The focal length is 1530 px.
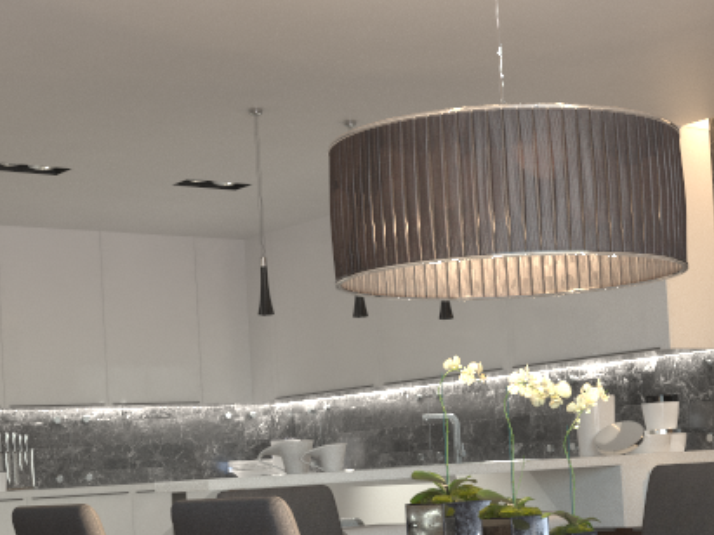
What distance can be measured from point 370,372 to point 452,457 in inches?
26.3

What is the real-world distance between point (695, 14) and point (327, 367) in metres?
4.30

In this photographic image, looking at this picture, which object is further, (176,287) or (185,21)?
(176,287)

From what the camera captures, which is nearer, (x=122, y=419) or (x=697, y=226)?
(x=697, y=226)

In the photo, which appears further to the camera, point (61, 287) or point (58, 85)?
point (61, 287)

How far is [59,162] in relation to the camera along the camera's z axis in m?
7.38

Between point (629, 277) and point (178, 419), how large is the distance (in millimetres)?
6553

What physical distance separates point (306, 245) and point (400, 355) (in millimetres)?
1154

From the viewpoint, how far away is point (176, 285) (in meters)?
9.59

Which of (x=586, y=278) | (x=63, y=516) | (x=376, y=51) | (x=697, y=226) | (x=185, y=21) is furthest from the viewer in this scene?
(x=697, y=226)

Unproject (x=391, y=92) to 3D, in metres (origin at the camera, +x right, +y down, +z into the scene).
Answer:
(0.15, -0.69, 6.24)

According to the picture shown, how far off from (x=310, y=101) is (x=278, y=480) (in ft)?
5.39

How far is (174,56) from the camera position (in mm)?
5636

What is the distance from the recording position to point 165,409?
9.80 meters

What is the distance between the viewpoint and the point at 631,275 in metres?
3.56

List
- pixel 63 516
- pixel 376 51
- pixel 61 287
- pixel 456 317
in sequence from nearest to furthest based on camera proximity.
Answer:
pixel 63 516 < pixel 376 51 < pixel 456 317 < pixel 61 287

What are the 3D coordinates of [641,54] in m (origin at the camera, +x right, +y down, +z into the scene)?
(1.07, -0.80, 5.75)

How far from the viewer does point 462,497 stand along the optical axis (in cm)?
359

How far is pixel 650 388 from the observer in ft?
24.0

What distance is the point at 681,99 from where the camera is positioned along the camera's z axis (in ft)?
21.3

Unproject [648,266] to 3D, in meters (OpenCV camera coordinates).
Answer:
(0.66, 0.00, 3.41)

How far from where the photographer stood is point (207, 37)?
541cm

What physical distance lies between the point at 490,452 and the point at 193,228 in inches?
92.5
